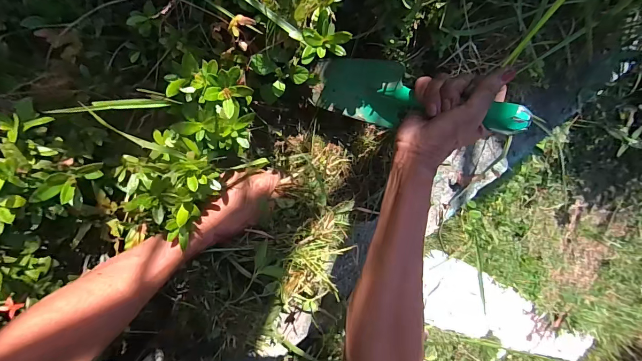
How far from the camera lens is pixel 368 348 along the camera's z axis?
0.954 feet

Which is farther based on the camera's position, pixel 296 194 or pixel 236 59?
pixel 296 194

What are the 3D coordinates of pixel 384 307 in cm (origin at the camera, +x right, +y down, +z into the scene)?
(5.5, 11.0, 29.6)

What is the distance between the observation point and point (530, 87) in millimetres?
476

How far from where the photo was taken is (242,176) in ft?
1.229

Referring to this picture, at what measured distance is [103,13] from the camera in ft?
0.966

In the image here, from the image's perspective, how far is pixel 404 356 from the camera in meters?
0.281

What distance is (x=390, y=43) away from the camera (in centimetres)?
37.6

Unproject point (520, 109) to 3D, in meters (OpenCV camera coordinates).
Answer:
(0.174, -0.062, 0.294)

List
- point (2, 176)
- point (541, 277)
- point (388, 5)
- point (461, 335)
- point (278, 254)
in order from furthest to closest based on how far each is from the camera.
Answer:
1. point (541, 277)
2. point (461, 335)
3. point (278, 254)
4. point (388, 5)
5. point (2, 176)

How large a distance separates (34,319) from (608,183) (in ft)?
3.790

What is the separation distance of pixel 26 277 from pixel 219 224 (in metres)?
0.157

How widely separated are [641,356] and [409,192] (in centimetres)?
206.3

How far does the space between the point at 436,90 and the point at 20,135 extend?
1.101 feet

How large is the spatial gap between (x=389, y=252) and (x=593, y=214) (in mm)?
909

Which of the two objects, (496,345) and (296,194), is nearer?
(296,194)

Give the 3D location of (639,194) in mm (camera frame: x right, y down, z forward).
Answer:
(840, 37, 910)

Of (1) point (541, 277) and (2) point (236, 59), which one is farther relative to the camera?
(1) point (541, 277)

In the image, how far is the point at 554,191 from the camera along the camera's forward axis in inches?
33.77

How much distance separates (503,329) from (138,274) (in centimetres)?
90.1

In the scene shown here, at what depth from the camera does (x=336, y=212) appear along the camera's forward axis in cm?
43.6

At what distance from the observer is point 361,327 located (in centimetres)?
30.2

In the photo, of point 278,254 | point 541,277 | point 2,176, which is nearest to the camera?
point 2,176
